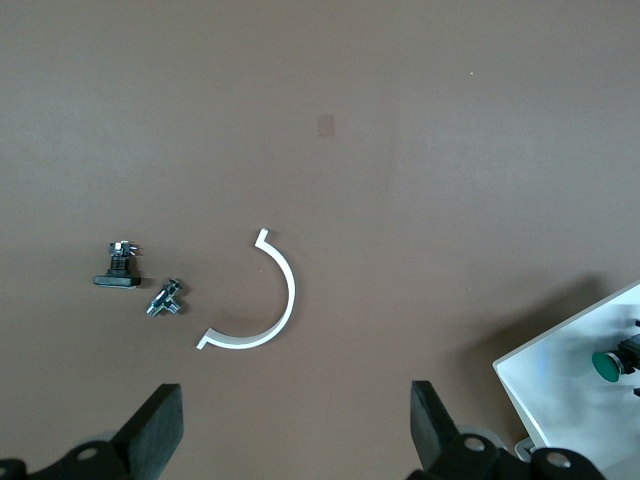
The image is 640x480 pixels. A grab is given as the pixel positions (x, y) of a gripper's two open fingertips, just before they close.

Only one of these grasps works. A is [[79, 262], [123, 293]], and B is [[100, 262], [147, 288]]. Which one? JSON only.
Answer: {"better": "B", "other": "slips"}

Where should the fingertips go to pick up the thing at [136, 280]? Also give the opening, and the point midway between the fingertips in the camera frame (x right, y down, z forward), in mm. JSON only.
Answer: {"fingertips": [[109, 236], [133, 293]], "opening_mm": 87, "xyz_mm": [-287, 30, 548]}

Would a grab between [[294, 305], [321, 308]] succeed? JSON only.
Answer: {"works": false, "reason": "misses"}

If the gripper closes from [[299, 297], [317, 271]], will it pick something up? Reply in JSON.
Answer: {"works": false, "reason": "misses"}

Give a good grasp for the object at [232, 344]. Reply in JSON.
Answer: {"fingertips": [[275, 311], [293, 321]]}

